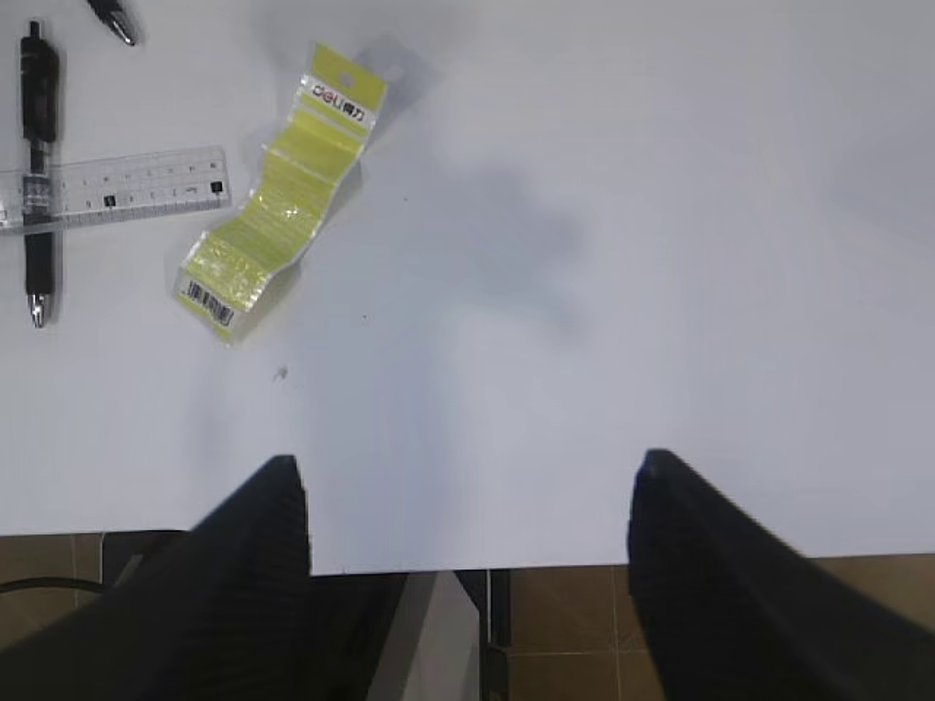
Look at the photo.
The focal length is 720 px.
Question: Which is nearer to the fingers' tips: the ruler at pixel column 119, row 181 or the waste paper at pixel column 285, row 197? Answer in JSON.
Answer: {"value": "waste paper"}

